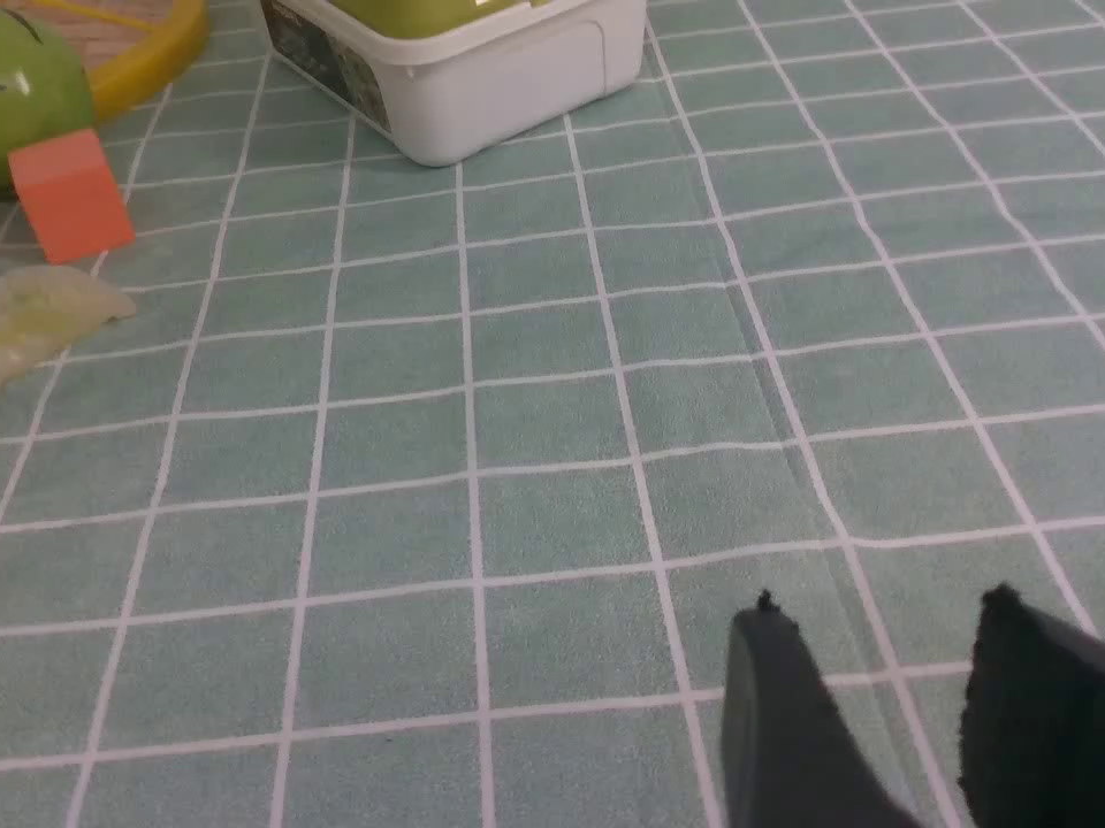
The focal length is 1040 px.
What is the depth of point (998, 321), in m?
0.33
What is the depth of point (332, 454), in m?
0.33
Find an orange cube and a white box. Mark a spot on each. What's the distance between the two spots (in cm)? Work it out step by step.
Orange cube: pixel (67, 191), depth ~ 40.6 cm
White box: pixel (451, 90), depth ~ 41.6 cm
Difference across the image ~ 15.5 cm
Depth difference = 41.6 - 40.6 = 1.0 cm
Total distance = sqrt(difference across the image**2 + depth difference**2) = sqrt(15.5**2 + 1.0**2) = 15.5 cm
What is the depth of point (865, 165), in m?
0.40
